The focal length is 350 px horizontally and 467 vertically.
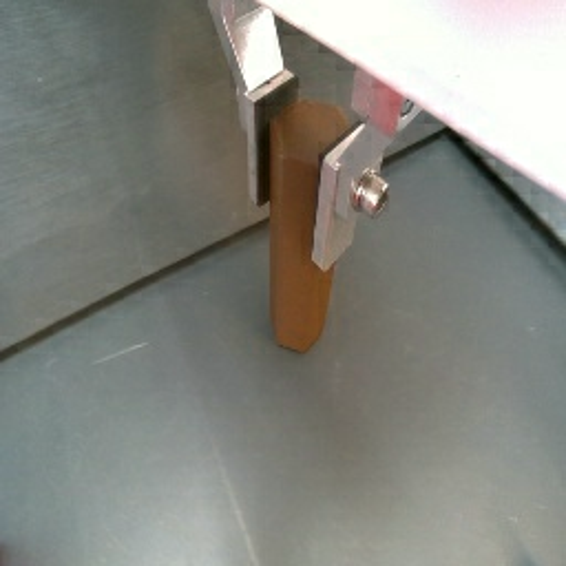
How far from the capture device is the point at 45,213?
186 mm

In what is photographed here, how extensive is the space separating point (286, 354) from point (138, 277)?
0.314ft

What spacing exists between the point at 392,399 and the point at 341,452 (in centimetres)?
3.7

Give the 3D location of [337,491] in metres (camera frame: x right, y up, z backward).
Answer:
(0.030, -0.076, -0.170)

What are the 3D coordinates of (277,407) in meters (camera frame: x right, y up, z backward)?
(0.001, -0.050, -0.187)

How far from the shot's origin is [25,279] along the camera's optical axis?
18.7 cm

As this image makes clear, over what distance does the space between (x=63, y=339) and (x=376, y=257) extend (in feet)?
0.652

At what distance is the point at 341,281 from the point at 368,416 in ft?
0.220

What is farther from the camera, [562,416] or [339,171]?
[562,416]

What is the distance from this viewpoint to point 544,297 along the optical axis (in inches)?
8.84

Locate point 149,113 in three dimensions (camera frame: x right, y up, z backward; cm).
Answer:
(-7.3, 7.4, -19.9)

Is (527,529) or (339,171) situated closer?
(339,171)

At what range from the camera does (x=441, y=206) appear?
257 mm

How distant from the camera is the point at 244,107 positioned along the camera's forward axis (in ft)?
0.423

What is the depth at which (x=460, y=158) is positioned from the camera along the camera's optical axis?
0.925 ft

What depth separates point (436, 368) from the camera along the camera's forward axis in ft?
0.656

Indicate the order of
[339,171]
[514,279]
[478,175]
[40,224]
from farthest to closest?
[478,175]
[514,279]
[40,224]
[339,171]

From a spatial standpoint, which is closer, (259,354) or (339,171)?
(339,171)

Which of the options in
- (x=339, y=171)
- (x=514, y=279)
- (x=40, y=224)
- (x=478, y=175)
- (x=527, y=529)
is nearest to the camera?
(x=339, y=171)

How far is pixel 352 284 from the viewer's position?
22.4 cm

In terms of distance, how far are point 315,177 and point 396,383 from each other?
11.2 cm

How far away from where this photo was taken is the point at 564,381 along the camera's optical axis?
199mm
